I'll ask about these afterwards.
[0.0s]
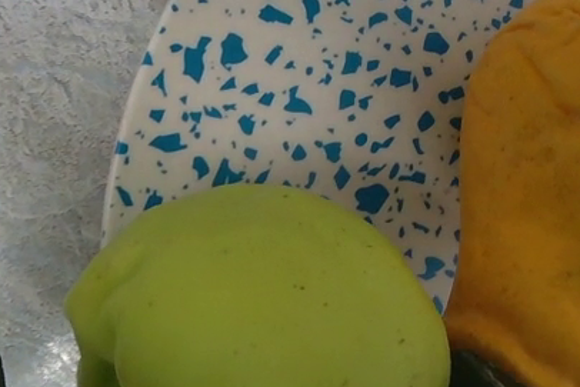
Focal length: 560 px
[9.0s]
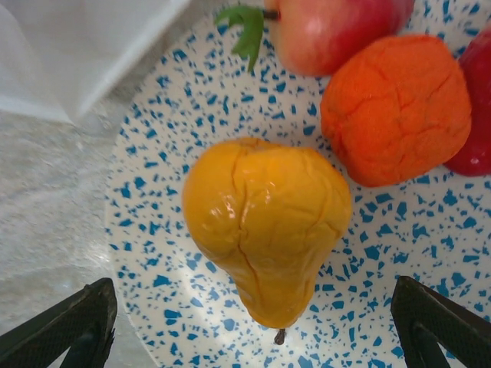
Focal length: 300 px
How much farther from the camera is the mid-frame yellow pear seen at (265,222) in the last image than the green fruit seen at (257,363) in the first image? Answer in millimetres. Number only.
31

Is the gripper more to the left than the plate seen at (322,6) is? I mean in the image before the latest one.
yes

